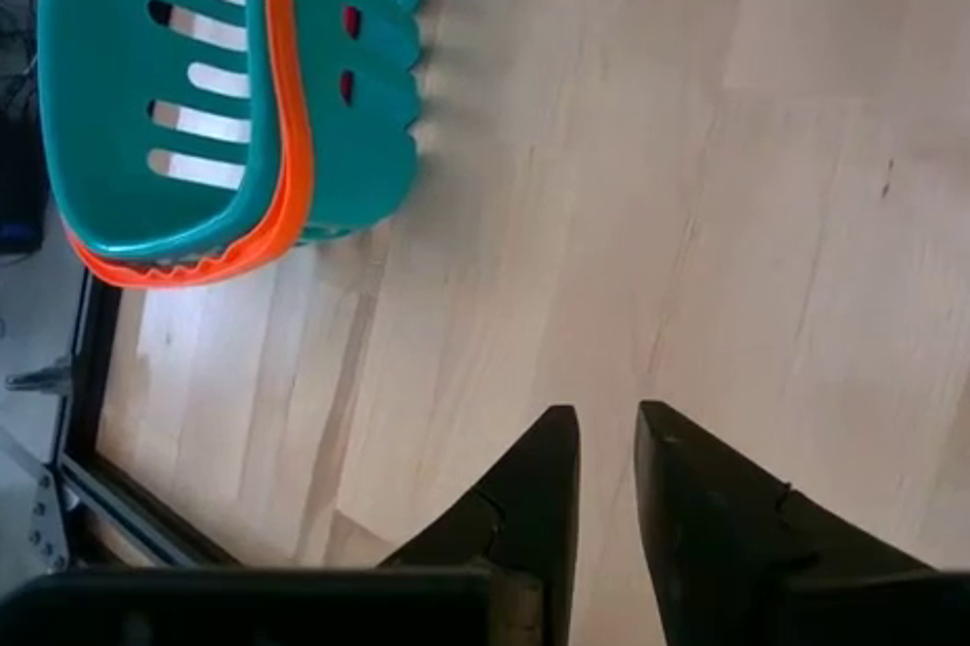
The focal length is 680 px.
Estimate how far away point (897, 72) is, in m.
0.205
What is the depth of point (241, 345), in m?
0.383
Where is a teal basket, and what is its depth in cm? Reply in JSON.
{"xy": [126, 65], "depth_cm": 32.6}
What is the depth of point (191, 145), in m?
0.342
